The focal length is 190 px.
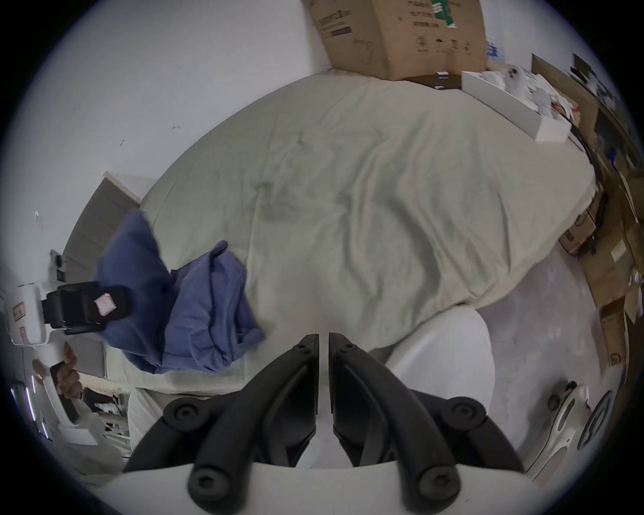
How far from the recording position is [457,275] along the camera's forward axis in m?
0.16

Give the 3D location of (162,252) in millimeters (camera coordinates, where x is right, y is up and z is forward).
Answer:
(-403, 13, 371)

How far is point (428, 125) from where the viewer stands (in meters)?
0.26

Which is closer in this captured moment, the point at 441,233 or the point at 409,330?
the point at 409,330

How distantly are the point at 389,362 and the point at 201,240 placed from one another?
0.36m

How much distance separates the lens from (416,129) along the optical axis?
25.9 centimetres

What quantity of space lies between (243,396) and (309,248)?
186 mm

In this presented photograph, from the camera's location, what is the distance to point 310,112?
0.41 m

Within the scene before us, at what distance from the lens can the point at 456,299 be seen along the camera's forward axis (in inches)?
5.90

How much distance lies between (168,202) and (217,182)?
0.31 metres

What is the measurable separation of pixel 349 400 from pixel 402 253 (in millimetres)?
153

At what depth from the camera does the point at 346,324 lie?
177mm

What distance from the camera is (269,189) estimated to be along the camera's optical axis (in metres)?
0.30

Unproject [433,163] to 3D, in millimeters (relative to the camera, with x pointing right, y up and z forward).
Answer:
(158, 134, 218)

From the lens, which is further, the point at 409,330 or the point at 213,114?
the point at 213,114

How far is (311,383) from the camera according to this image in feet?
0.24

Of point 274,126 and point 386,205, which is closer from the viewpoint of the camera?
point 386,205

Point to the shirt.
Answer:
(206, 310)
